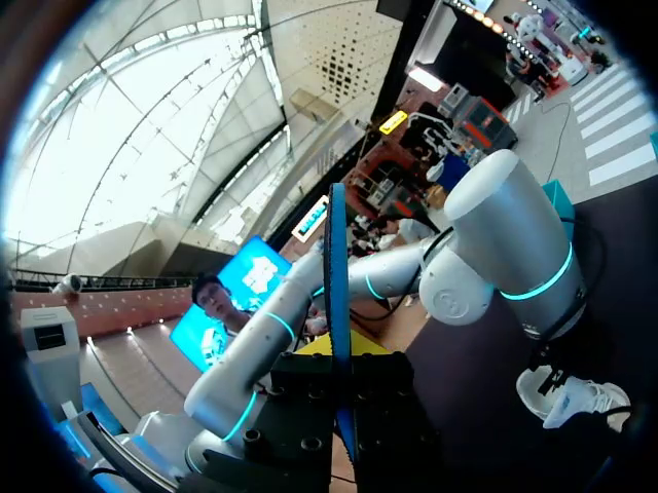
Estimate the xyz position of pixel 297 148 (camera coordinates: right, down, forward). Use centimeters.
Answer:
(-137.8, -315.9, 591.5)

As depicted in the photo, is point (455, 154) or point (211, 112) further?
point (455, 154)

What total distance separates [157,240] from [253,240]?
14.080 ft

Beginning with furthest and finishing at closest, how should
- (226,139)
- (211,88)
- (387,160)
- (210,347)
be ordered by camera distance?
1. (387,160)
2. (226,139)
3. (211,88)
4. (210,347)

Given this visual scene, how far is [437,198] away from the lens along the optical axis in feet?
14.543

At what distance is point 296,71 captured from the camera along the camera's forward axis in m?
4.011

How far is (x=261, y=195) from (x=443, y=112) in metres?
5.296

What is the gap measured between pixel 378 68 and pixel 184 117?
4.773 metres

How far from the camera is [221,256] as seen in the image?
5.846m

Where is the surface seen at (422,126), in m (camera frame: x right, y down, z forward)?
(2.073, -3.319, 4.739)

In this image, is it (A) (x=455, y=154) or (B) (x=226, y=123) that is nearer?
(B) (x=226, y=123)

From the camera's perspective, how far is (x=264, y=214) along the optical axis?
6153 millimetres

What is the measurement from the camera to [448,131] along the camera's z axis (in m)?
4.147

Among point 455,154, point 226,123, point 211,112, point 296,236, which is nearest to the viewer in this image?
point 211,112

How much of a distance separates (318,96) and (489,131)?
4856 mm

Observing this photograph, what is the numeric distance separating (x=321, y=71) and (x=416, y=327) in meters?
6.296

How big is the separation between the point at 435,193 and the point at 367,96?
3495mm

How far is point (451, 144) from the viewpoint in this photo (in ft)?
14.873

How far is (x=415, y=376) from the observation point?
2.219 ft

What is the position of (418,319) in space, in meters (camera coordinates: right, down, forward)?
(0.916, 0.813, 2.423)

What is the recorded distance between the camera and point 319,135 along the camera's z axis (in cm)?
570.8

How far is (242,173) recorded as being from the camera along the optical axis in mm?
5151
